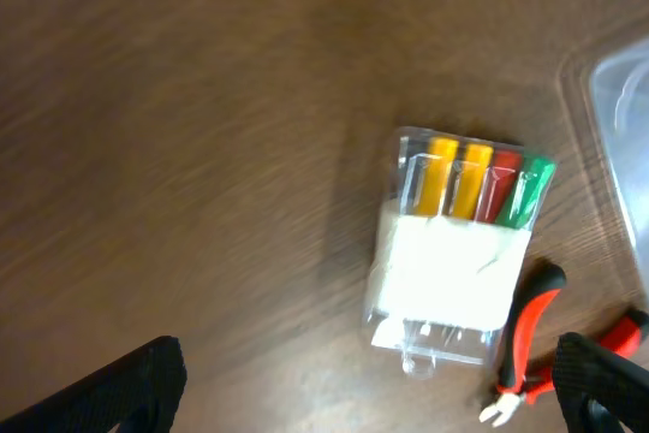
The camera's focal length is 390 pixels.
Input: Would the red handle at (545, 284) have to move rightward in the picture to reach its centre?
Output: No
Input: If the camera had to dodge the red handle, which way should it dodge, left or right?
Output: Left
